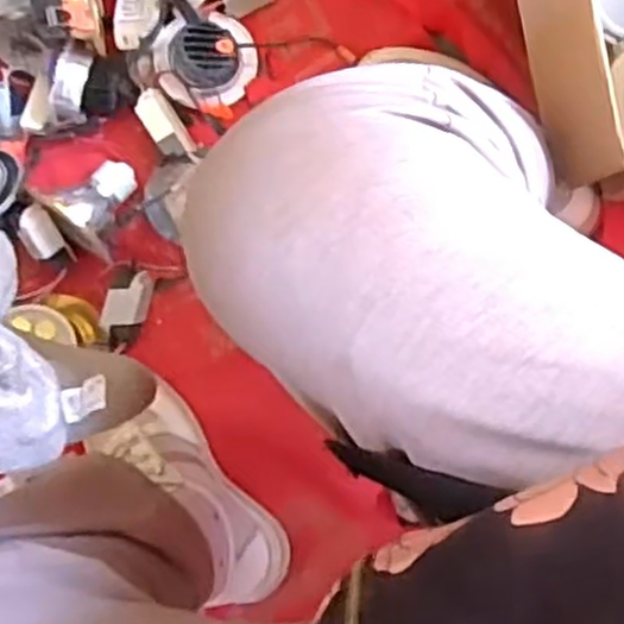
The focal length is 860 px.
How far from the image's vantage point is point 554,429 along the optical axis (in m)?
0.31

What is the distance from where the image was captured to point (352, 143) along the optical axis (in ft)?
1.04

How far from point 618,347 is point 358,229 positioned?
105 millimetres

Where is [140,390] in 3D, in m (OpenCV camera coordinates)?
(-0.092, 0.041, 0.519)

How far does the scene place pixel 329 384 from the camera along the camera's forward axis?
333mm

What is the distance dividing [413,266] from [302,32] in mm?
529

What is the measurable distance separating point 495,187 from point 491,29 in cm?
40.9

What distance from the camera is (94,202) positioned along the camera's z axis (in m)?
0.79

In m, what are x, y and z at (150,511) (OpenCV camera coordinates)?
(-0.108, 0.137, 0.660)

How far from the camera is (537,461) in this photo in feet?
1.03

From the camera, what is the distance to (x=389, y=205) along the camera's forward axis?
30.6cm

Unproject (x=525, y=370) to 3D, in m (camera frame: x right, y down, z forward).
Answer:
(0.077, 0.021, 0.306)

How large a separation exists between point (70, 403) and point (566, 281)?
9.36 inches

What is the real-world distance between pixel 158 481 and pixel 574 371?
500 millimetres

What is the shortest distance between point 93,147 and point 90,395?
1.456ft

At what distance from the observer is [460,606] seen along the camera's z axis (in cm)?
23.9

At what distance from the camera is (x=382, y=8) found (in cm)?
73.9

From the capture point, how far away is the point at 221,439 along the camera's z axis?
0.83 m
